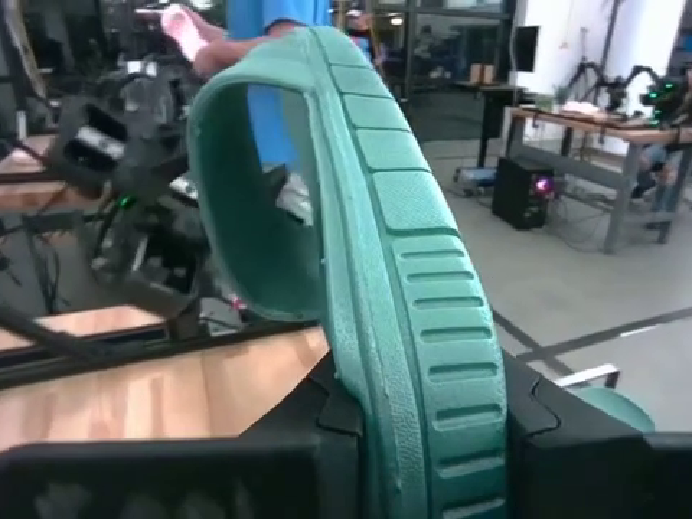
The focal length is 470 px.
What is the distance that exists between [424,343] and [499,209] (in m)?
3.92

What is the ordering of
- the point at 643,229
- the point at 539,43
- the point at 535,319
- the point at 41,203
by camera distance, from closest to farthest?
1. the point at 41,203
2. the point at 535,319
3. the point at 643,229
4. the point at 539,43

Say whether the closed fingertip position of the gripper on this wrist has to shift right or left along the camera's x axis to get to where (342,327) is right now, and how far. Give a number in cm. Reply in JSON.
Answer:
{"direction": "left", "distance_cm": 1.8}

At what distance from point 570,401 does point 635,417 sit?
1.197 ft

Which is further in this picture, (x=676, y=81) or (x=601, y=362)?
(x=676, y=81)

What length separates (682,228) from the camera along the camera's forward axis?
3.62 meters

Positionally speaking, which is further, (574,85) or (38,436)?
(574,85)

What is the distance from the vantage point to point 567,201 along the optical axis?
141.97 inches

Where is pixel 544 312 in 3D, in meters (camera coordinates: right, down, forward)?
(1.086, 0.287, 2.507)

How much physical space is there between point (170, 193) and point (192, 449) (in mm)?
314

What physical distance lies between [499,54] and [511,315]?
2.86 m

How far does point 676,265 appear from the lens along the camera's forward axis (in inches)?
118.11

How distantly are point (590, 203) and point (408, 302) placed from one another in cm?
381.8

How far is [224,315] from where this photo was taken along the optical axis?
784 millimetres

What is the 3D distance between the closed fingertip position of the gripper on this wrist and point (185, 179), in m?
0.27

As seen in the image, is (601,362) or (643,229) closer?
(601,362)

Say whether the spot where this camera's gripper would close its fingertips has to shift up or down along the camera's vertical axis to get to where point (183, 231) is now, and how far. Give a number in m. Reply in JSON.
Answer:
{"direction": "up", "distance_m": 0.038}

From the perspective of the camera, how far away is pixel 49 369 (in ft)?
2.25

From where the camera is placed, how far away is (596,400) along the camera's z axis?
14.86 inches

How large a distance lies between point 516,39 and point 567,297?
7.991ft

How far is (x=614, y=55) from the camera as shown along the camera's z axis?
12.342ft

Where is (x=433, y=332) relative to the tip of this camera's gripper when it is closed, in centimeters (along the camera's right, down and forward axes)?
(-0.5, -0.7, -4.0)

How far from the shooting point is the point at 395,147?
0.08 metres

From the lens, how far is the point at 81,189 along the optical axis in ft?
0.99

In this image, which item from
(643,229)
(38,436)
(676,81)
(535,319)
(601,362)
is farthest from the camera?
(643,229)

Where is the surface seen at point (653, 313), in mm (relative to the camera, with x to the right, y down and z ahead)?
(1698, 298, 2477)

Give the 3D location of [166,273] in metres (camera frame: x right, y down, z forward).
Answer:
(-0.123, 0.009, 0.332)
